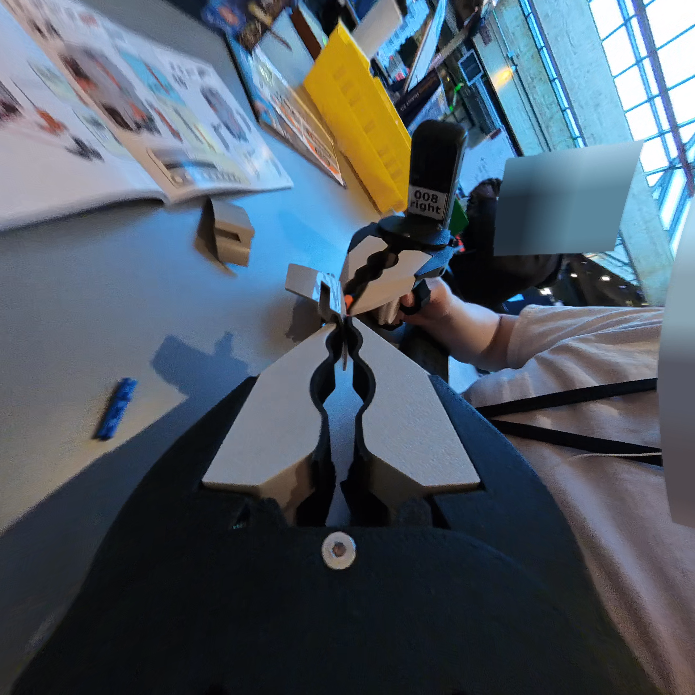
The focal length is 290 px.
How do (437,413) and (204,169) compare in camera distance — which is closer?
(437,413)

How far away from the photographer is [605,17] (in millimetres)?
4568

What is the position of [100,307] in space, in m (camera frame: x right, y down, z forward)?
(-0.107, -0.017, 0.126)

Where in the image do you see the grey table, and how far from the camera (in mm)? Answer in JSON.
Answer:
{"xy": [113, 301], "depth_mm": 132}

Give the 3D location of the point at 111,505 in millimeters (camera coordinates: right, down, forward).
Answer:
(-84, 56, 104)

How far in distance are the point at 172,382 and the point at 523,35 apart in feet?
25.767

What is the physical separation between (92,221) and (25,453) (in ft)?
0.346

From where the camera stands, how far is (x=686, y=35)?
4.356 meters

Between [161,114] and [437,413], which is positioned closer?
[437,413]

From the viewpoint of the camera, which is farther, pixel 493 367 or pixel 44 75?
pixel 493 367

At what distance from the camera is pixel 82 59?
0.161 meters

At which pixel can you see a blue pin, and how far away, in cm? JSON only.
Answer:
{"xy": [114, 408], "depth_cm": 11.3}

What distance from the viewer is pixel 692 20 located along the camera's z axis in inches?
169.24

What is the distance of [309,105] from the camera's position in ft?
1.654

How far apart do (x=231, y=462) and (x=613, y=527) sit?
0.284 metres

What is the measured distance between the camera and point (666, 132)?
480.4 cm

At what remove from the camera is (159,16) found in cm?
25.2

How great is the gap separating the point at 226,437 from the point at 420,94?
136.4 centimetres

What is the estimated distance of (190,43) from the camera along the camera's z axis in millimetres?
275
